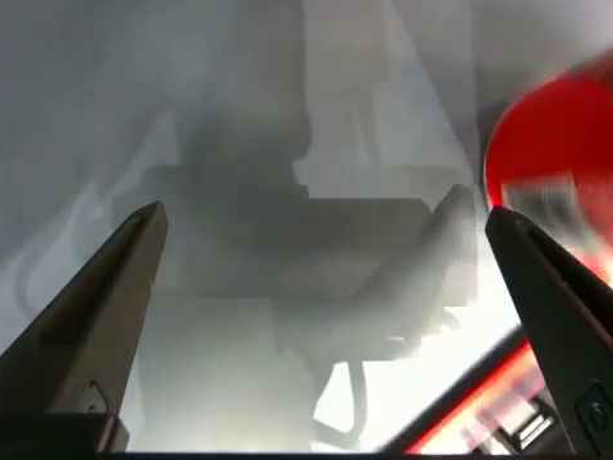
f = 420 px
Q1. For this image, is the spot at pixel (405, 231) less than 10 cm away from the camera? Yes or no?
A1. no

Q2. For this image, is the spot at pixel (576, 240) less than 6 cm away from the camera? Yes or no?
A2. no

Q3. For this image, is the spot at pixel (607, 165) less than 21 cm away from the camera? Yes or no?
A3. yes

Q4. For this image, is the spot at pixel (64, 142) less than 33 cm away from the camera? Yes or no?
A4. yes

